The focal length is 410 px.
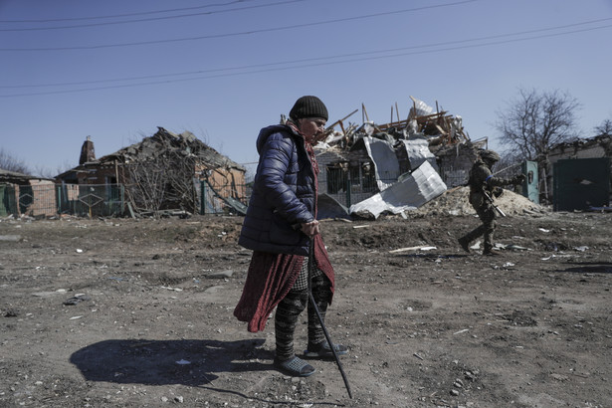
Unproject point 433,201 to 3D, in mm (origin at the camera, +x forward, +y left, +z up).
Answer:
(13961, -4388, 86)

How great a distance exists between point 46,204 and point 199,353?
20413mm

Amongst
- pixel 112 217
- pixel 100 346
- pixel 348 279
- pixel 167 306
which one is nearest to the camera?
pixel 100 346

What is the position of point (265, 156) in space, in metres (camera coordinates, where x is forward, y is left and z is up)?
(2.48, 0.25, 0.29)

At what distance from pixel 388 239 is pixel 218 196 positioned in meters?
9.31

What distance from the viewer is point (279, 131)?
2.55 metres

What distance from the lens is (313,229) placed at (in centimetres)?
237

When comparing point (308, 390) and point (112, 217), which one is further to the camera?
point (112, 217)

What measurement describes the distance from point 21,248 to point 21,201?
1281cm

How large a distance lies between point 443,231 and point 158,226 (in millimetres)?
7859

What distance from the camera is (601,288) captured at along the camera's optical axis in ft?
15.4

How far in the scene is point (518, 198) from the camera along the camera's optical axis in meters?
13.3

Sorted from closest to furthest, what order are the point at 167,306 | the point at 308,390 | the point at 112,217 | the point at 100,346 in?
the point at 308,390, the point at 100,346, the point at 167,306, the point at 112,217

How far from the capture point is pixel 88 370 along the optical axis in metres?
2.64

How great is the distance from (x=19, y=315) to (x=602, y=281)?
21.4ft

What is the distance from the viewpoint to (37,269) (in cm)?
639

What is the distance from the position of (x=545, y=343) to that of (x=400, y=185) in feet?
36.9

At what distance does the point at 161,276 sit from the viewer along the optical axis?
5.83 metres

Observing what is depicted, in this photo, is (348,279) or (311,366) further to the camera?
(348,279)

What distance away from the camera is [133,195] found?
19031 mm

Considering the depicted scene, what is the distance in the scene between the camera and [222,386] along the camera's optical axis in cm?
245

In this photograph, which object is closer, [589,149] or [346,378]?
[346,378]

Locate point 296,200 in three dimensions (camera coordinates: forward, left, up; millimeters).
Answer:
(2395, 59, 21)
